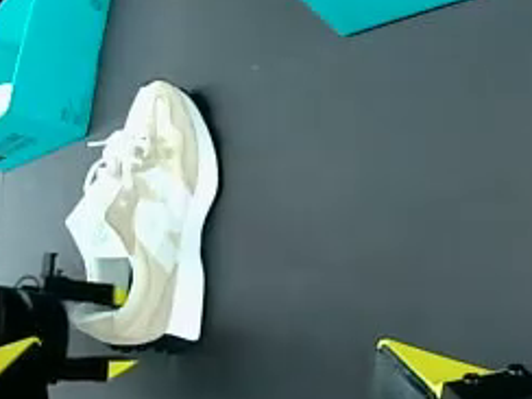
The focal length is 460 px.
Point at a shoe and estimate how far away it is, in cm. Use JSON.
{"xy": [134, 223], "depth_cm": 41.7}
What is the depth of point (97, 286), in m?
0.415
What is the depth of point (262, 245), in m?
0.418
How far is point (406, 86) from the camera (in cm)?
34.7
